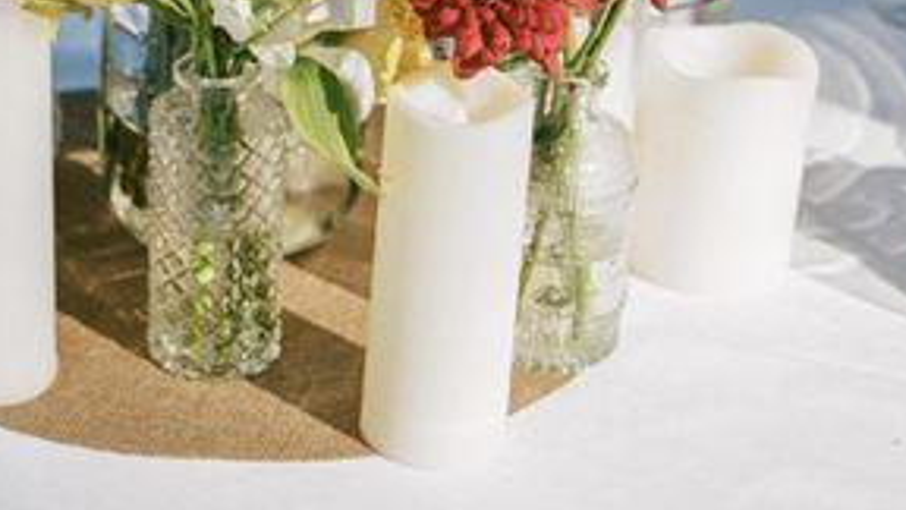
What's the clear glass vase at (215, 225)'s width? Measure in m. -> A gripper closing on the clear glass vase at (215, 225) needs an opening of about 0.06 meters.
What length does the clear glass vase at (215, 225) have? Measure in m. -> In the real world, the longest dimension of the clear glass vase at (215, 225) is about 0.14 meters.
